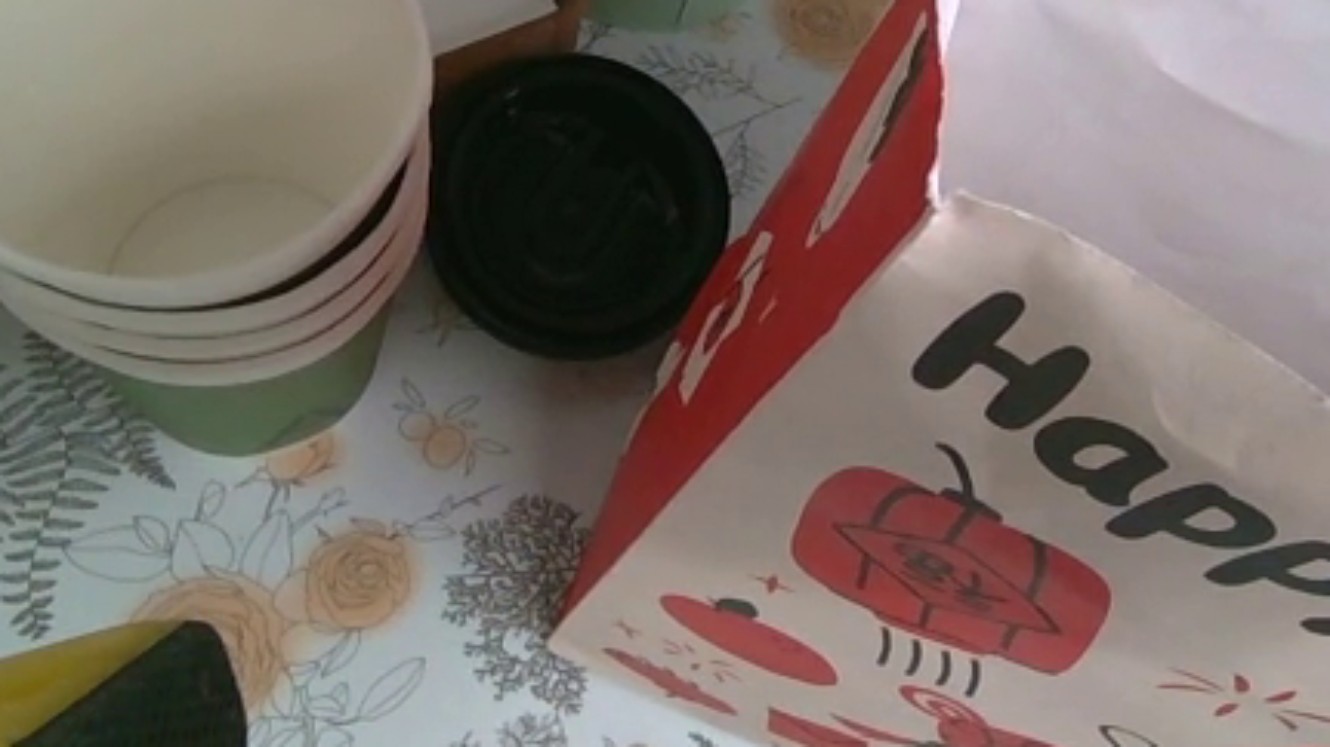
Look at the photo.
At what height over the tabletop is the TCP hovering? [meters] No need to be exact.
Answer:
Approximately 0.26 m
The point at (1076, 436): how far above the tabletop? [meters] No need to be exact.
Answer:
Approximately 0.24 m
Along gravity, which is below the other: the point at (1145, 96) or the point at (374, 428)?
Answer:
The point at (374, 428)
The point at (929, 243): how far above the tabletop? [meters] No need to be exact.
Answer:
Approximately 0.26 m
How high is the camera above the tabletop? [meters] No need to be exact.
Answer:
Approximately 0.35 m
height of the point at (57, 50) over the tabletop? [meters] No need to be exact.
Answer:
Approximately 0.12 m
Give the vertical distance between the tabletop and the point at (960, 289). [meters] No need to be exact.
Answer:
Approximately 0.25 m
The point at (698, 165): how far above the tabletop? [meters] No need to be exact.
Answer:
Approximately 0.04 m
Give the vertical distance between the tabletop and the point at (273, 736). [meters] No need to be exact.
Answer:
Approximately 0.00 m
